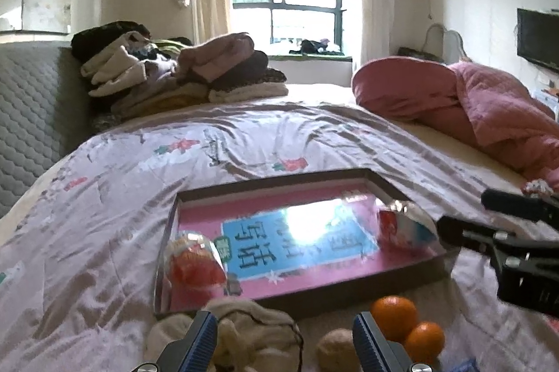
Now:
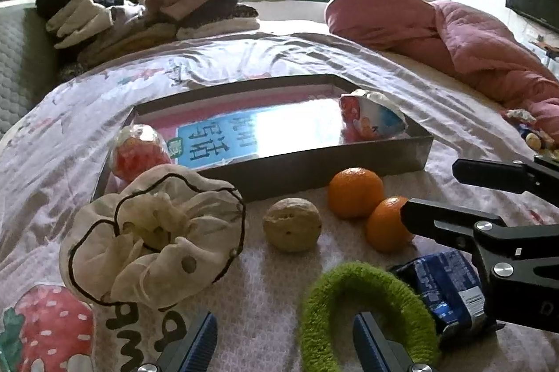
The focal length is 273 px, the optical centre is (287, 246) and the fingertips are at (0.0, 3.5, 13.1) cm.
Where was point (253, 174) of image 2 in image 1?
[305, 299]
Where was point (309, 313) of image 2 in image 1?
out of view
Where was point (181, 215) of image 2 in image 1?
[248, 345]
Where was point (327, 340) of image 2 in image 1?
out of view
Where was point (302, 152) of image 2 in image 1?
[346, 282]
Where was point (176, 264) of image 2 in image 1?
out of view
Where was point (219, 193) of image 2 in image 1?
[281, 328]
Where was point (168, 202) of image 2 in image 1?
[235, 333]
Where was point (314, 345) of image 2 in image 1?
out of view
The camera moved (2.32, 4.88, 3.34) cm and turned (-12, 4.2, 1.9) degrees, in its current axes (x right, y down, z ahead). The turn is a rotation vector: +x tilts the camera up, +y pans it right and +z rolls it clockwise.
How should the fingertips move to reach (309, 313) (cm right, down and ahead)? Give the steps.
Same point in image 1: out of view, so can't triangulate
Depth ≈ 13.2 cm
Right of the camera = (x - centre x) × depth / focal length = (309 - 287) × 13.2 / 273 = 1.1 cm
Down from the camera = (y - centre y) × depth / focal length = (313 - 246) × 13.2 / 273 = 3.2 cm
Offset = (right, down, depth) - fingertips = (1.1, 3.2, 13.2) - (0.0, 3.5, 13.1) = (1.1, -0.3, 0.1) cm
Between the fingers? yes
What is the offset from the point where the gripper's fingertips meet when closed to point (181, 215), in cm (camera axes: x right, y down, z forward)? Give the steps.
Same point in image 1: (248, 345)
Lens distortion: too large to triangulate
Depth ≈ 15.0 cm
Right of the camera ≈ -6.2 cm
Down from the camera ≈ -1.8 cm
Offset = (right, down, depth) - fingertips = (-6.2, -1.8, 15.0) - (0.0, 3.5, 13.1) = (-6.2, -5.3, 1.9) cm
Between the fingers? no
